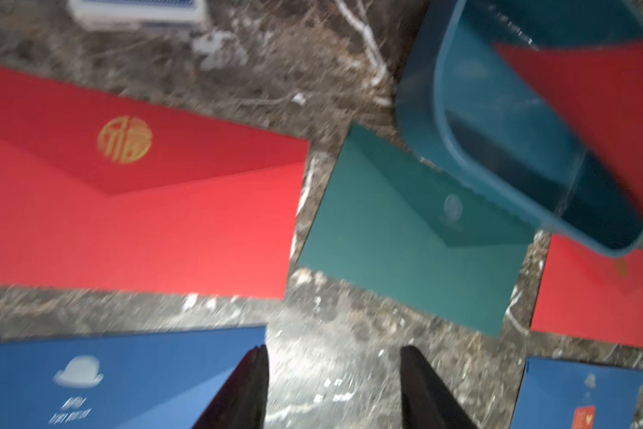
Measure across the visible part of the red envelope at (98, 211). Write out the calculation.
Actual size ≈ 10.9 cm
Endpoints: (86, 287), (117, 97)
Size in pixels = √((117 - 86)² + (287 - 97)²) = 193 px
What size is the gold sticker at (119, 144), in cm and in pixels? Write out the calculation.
Actual size ≈ 3.0 cm
Endpoints: (106, 158), (143, 121)
Size in pixels = √((143 - 106)² + (158 - 121)²) = 52 px
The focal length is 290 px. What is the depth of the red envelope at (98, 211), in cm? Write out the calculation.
Distance from the camera = focal length × actual size / size in pixels = 290 × 10.9 / 193 = 16.4 cm
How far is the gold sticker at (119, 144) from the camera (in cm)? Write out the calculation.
Distance from the camera = focal length × actual size / size in pixels = 290 × 3.0 / 52 = 16.7 cm
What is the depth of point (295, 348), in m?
0.218
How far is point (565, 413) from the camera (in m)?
0.323
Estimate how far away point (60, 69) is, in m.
0.162
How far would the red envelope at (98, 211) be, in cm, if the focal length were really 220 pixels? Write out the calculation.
Distance from the camera = focal length × actual size / size in pixels = 220 × 10.9 / 193 = 12.4 cm
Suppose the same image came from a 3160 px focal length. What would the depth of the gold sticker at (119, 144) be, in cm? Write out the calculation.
Distance from the camera = focal length × actual size / size in pixels = 3160 × 3.0 / 52 = 182.3 cm
